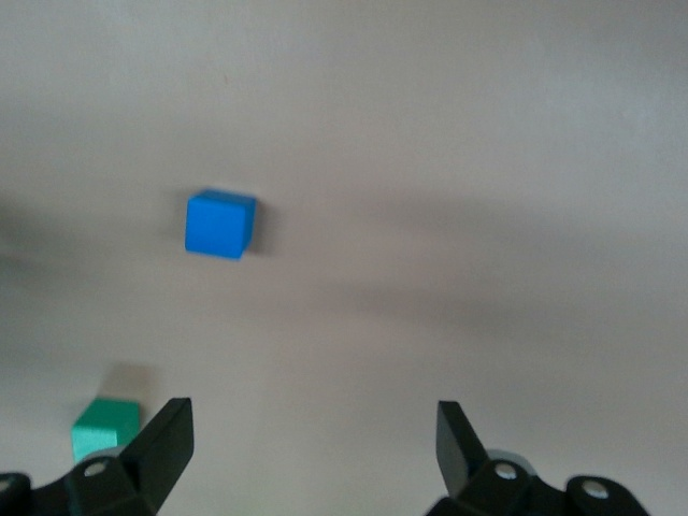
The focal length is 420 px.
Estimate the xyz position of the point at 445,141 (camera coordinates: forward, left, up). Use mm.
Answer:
(390, -93, 111)

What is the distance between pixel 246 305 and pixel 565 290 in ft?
1.131

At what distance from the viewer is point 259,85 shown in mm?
368

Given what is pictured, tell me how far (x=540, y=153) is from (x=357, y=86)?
0.185 metres

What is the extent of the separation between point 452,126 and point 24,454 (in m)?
0.620

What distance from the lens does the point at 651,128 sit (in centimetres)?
39.1

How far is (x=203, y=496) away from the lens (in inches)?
21.15

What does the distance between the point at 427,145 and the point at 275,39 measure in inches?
6.44

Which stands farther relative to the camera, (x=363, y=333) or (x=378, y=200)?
(x=363, y=333)

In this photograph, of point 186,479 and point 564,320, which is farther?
point 186,479

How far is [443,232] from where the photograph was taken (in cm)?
42.2

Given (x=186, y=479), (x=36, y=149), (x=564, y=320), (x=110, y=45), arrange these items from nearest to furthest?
(x=110, y=45) < (x=36, y=149) < (x=564, y=320) < (x=186, y=479)

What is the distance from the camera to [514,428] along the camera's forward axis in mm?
513

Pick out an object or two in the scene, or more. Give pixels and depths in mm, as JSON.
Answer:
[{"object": "blue block", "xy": [219, 224], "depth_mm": 357}, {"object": "green cube", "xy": [105, 425], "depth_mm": 449}]

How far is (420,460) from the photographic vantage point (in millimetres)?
526

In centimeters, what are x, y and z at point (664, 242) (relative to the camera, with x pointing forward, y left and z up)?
(43.3, -33.4, 1.8)

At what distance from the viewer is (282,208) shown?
407mm

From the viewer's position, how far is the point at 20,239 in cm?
40.9
